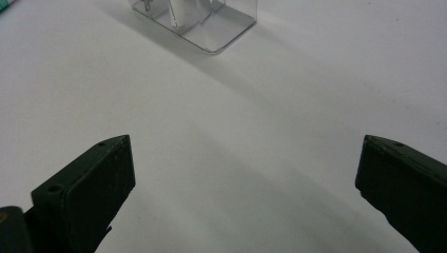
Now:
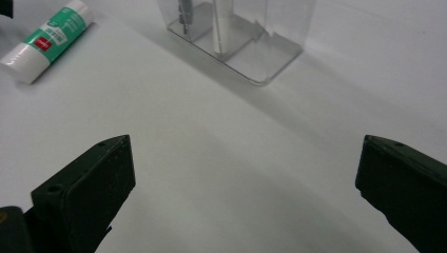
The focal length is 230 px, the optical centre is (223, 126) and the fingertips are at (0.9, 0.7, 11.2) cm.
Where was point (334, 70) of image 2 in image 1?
[283, 38]
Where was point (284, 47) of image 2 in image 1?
[237, 20]
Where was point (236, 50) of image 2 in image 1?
[193, 24]
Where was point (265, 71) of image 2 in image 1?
[218, 41]
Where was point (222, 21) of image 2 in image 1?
[177, 0]
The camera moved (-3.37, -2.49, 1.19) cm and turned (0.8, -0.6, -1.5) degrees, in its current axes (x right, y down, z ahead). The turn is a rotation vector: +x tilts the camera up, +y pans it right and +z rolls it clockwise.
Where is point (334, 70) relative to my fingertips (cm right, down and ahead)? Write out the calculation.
In image 1: (283, 38)
Lens distortion: small
Without the rotation = (283, 38) rotated by (-0.8, 0.6, 1.5) degrees = (288, 43)
Shift in x = 288 − 334 = -46 px
Pixels from centre = 288 − 223 = 65 px
Depth = (focal length × move right − pixels from centre × move ahead) / shift = (230 × (-3.37) − 65 × 1.19) / (-46) = (-775.1 − 77.35) / (-46) = -852.45 / (-46) = 18.5 cm
Right of the camera = (x − centre x) × depth / focal length = (334 − 223) × 18.5 / 230 = 8.9 cm
Down from the camera = (y − centre y) × depth / focal length = (70 − 126) × 18.5 / 230 = -4.5 cm
From the fingertips = (right, down, depth) − fingertips = (8.9, -4.5, 18.5) − (0.9, 0.7, 11.2) = (8.0, -5.2, 7.3) cm
Between the fingers? no
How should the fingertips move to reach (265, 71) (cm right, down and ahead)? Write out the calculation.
In image 1: (218, 41)
Lens distortion: small
Without the rotation = (218, 41) rotated by (-0.8, 0.6, 1.5) degrees = (223, 45)
Shift in x = 223 − 265 = -42 px
Pixels from centre = 223 − 223 = 0 px
Depth = (focal length × move right − pixels from centre × move ahead) / shift = (230 × (-3.37) − 0 × 1.19) / (-42) = (-775.1 − 0) / (-42) = -775.1 / (-42) = 18.5 cm
Right of the camera = (x − centre x) × depth / focal length = (265 − 223) × 18.5 / 230 = 3.4 cm
Down from the camera = (y − centre y) × depth / focal length = (71 − 126) × 18.5 / 230 = -4.4 cm
From the fingertips = (right, down, depth) − fingertips = (3.4, -4.4, 18.5) − (0.9, 0.7, 11.2) = (2.5, -5.1, 7.3) cm
Between the fingers? no
